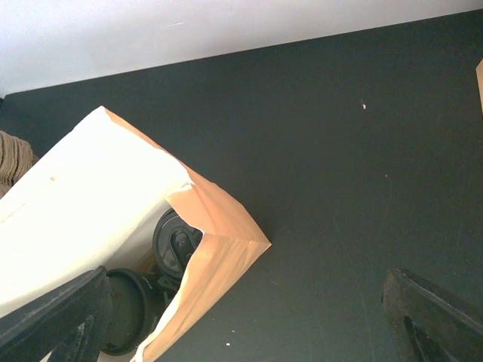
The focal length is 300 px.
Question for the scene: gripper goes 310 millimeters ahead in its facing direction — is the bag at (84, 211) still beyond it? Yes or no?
No.

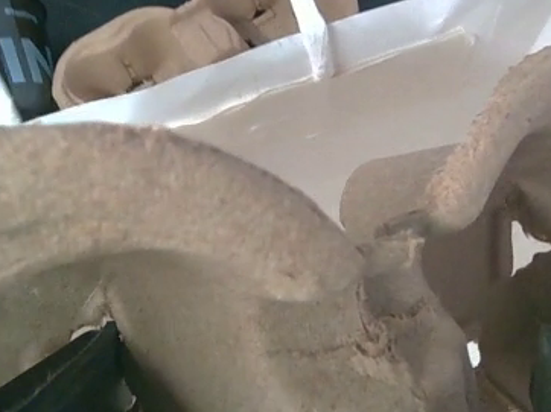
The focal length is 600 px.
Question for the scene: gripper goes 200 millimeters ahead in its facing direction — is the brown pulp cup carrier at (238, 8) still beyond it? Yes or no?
Yes.

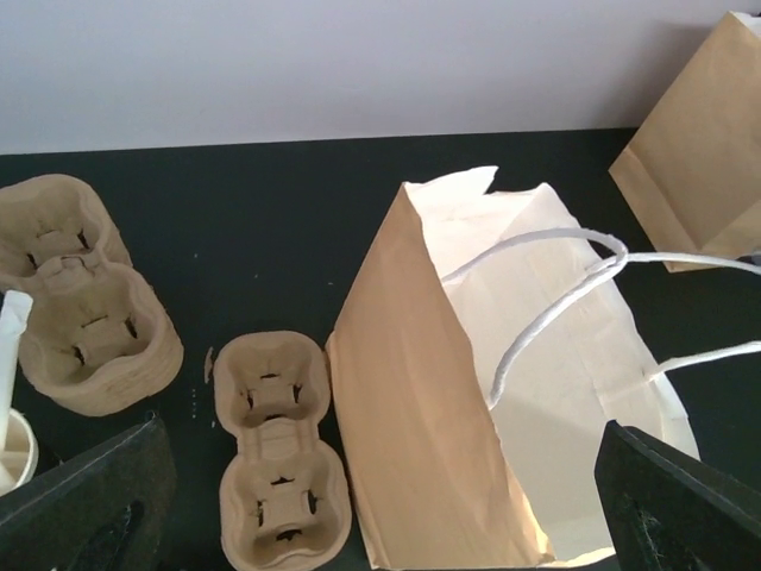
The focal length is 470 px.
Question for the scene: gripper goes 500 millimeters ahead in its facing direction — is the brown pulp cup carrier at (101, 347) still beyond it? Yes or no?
No.

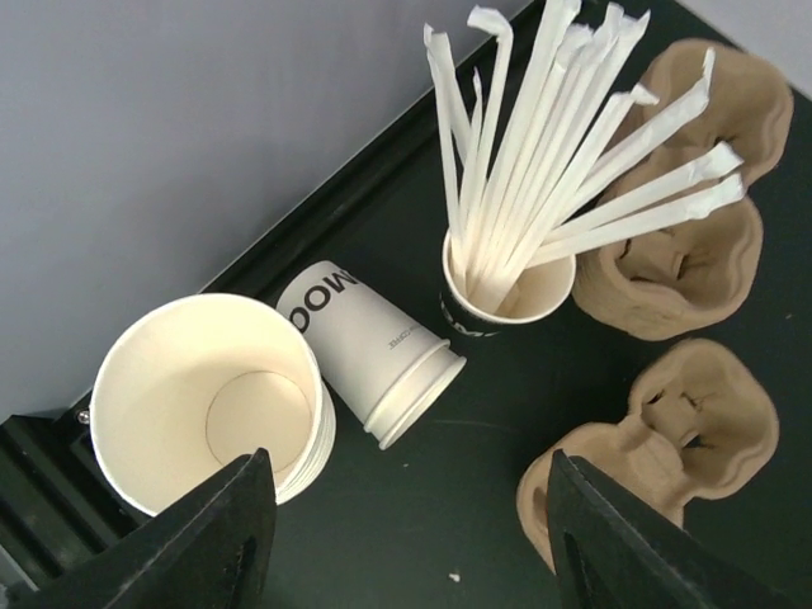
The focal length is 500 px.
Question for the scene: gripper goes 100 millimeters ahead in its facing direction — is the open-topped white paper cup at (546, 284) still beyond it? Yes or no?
Yes.

